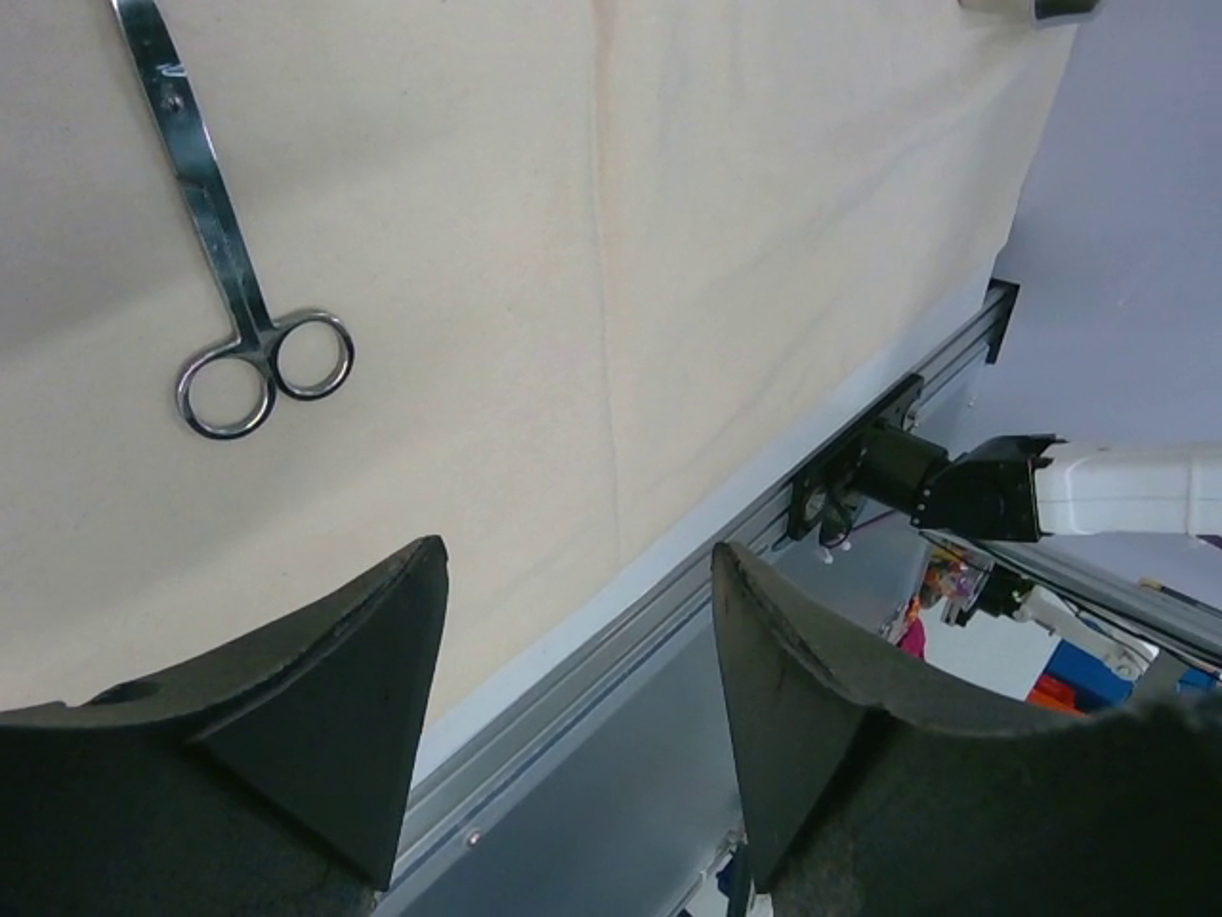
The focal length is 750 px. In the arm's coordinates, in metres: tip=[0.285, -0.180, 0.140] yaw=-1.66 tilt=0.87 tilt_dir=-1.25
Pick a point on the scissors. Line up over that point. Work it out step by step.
Scissors: at (256, 339)
Going straight down, the gripper lands at: (286, 365)
Error right in the image ≈ -0.007 m
Error up in the image ≈ 0.010 m
Image right, in the arm's axes = (cos(yaw), sin(yaw)) = (cos(-1.66), sin(-1.66)) = (-0.089, -0.996)
Image up, in the arm's axes = (-sin(yaw), cos(yaw)) = (0.996, -0.089)
Move = error right × image right + error up × image up = -0.007 × (-0.089, -0.996) + 0.010 × (0.996, -0.089) = (0.011, 0.006) m
Target = tip + move = (0.285, -0.180) + (0.011, 0.006) = (0.296, -0.174) m
Length of the move = √(0.011² + 0.006²) = 0.013 m
Lined up already (within 0.02 m)? 0.013 < 0.02, so yes
